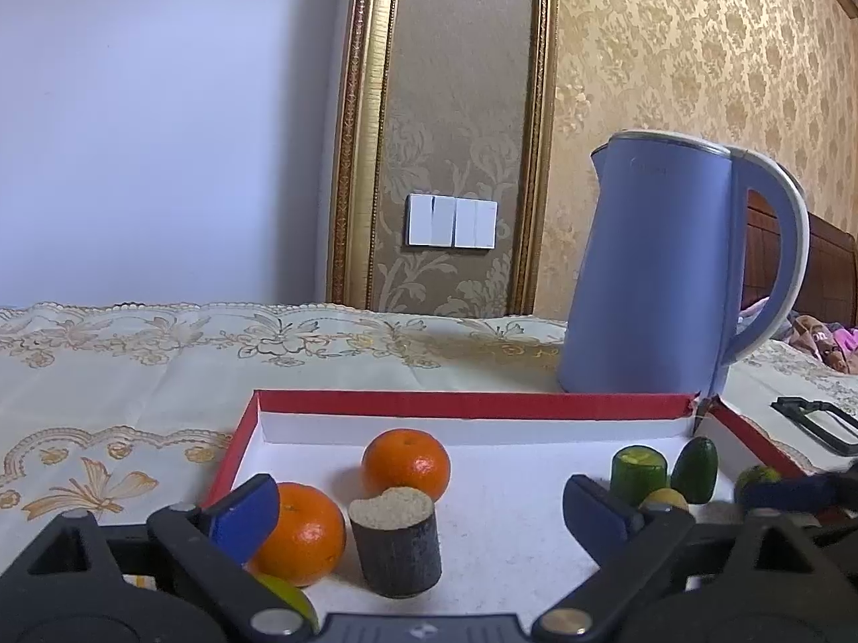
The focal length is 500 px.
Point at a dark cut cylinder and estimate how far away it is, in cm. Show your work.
Position in the image: (394, 526)
Edge pixels: (358, 553), (437, 534)
Size in the image = √((437 - 358)² + (553 - 534)²) = 81 px
Actual size ≈ 3.2 cm
Distance = focal length × actual size / size in the image = 500 × 3.2 / 81 = 19.8 cm
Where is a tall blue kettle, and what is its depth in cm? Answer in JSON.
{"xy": [655, 307], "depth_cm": 35.0}
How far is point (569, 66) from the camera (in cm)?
90.3
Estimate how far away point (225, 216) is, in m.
0.798
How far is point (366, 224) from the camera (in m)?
0.797
